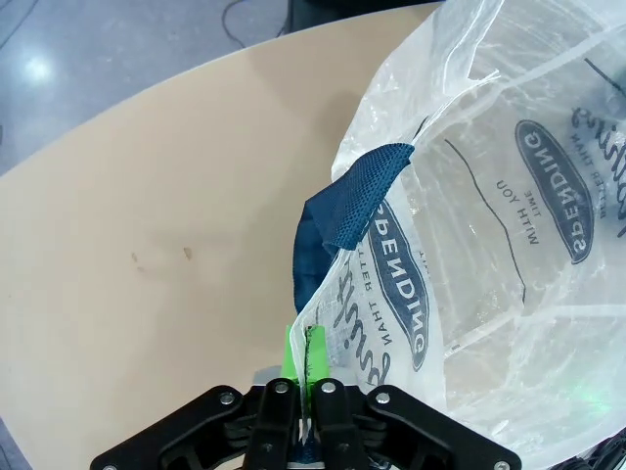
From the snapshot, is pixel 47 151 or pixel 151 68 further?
pixel 151 68

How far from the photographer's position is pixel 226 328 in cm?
35.7

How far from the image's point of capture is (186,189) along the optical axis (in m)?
0.364

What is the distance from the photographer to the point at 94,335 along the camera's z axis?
333 mm

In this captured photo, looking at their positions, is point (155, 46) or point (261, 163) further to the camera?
point (155, 46)

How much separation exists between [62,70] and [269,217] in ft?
4.951

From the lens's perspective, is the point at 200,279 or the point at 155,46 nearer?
the point at 200,279

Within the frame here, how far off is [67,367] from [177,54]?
4.370 ft

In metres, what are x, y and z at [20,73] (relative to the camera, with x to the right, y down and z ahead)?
(-1.354, -0.800, 1.146)

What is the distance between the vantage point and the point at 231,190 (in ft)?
1.218

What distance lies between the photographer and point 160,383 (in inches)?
13.38

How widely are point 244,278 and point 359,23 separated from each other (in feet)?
1.200

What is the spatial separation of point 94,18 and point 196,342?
5.582 feet

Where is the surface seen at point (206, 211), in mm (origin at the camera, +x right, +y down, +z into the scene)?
(-104, -32, 365)

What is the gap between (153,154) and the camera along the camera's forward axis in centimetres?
36.1

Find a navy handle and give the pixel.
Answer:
(345,201)

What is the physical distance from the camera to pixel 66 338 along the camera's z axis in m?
0.327

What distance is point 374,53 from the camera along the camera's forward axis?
414mm
